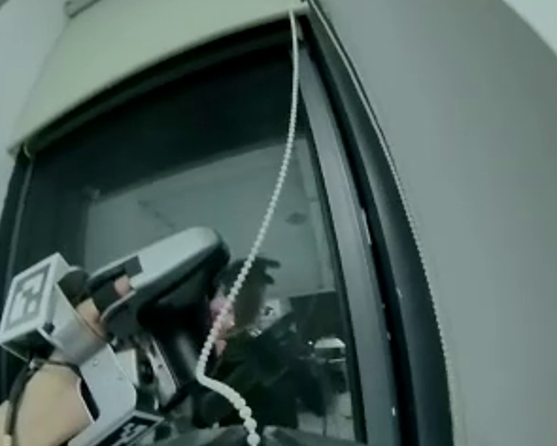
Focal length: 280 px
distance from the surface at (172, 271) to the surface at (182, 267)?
Straight line: 0.7cm.

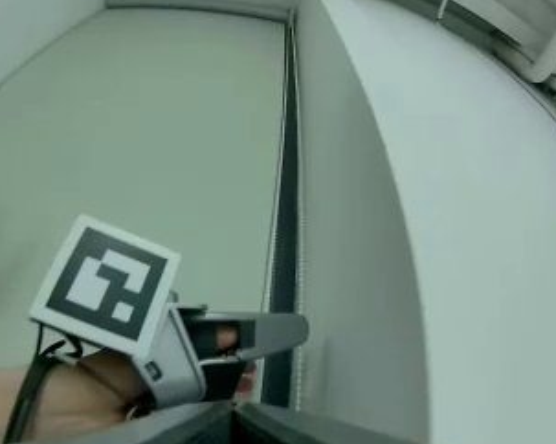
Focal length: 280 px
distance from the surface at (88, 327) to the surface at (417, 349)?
Straight line: 17.4cm.

